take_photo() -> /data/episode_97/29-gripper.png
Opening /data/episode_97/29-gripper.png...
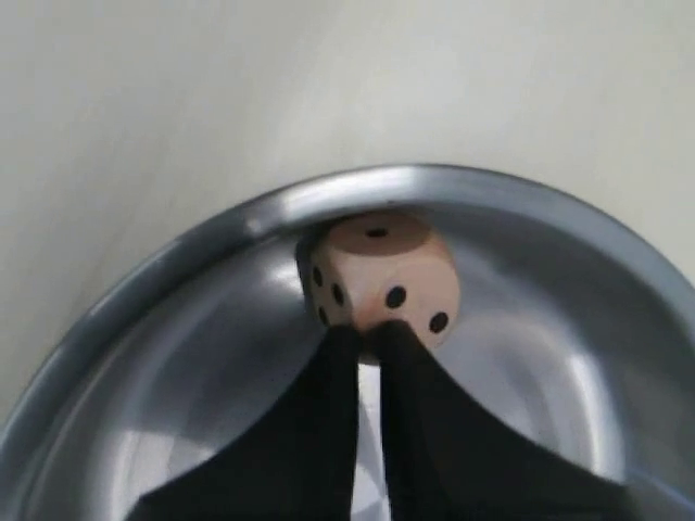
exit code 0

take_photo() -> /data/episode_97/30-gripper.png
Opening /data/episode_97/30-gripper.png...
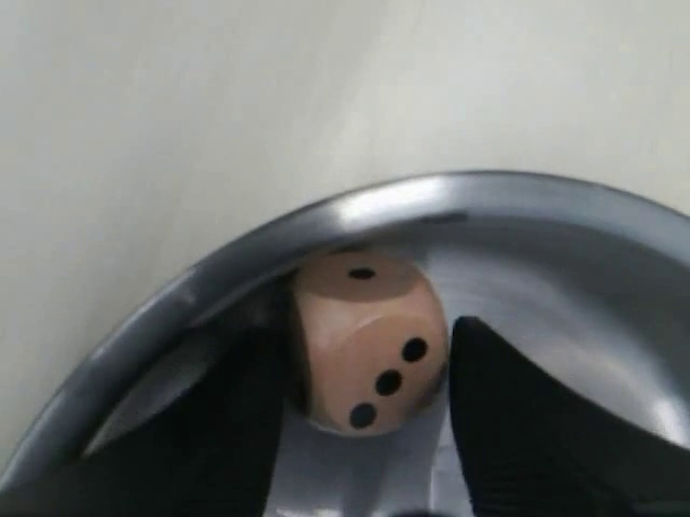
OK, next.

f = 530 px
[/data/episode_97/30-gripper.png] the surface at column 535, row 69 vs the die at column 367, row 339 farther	surface at column 535, row 69
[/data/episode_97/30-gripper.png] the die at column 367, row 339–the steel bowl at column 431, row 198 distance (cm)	2.9
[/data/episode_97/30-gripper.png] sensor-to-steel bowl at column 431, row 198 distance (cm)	10.0
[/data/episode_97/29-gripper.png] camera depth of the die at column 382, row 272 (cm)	11.7
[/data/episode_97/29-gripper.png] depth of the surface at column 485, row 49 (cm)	16.2
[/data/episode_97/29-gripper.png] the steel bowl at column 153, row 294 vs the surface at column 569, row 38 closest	steel bowl at column 153, row 294
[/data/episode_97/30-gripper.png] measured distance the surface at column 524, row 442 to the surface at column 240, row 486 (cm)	3.7
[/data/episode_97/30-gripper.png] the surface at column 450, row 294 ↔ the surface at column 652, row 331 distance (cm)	4.9
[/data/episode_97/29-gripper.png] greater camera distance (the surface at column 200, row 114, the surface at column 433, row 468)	surface at column 200, row 114
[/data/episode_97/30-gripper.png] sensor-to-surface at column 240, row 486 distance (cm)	6.2
